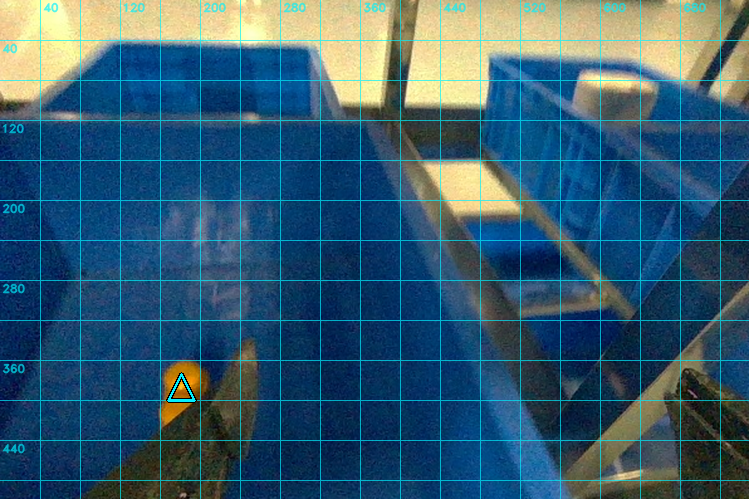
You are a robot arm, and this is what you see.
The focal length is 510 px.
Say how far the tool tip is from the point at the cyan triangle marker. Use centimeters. 33.6 centimetres
